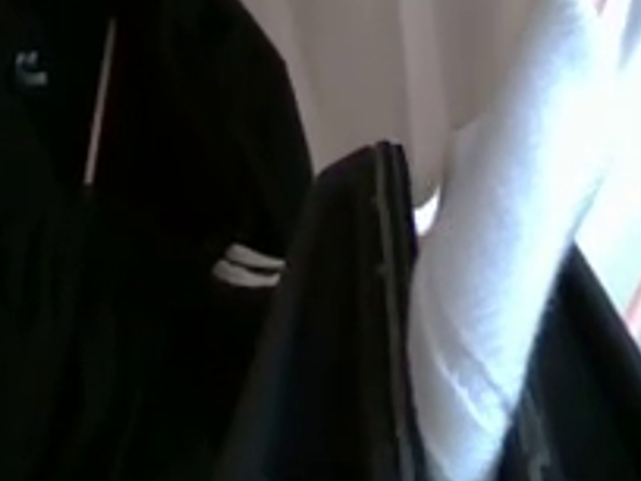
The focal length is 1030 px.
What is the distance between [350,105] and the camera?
116.3 centimetres

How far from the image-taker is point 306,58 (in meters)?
1.066

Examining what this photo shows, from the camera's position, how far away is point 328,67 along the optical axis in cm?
109.8

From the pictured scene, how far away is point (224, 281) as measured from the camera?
0.527 metres

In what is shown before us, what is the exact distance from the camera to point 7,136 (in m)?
0.359

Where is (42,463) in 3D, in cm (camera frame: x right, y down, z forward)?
(-9.6, 7.6, 35.4)

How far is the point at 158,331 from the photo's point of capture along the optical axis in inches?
18.04

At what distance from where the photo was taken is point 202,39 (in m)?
0.558

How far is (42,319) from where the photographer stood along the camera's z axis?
0.363 metres

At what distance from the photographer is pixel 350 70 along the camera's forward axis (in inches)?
44.35

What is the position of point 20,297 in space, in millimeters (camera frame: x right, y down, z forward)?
(-104, 19, 354)
